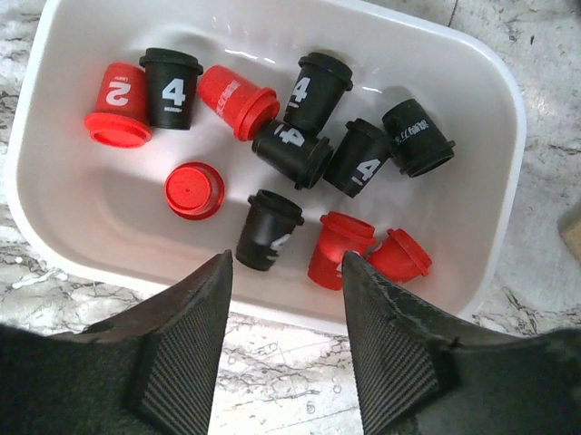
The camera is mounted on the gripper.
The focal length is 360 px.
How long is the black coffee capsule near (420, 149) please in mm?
45
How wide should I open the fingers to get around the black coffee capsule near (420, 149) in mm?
30
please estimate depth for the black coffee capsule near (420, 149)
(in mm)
211
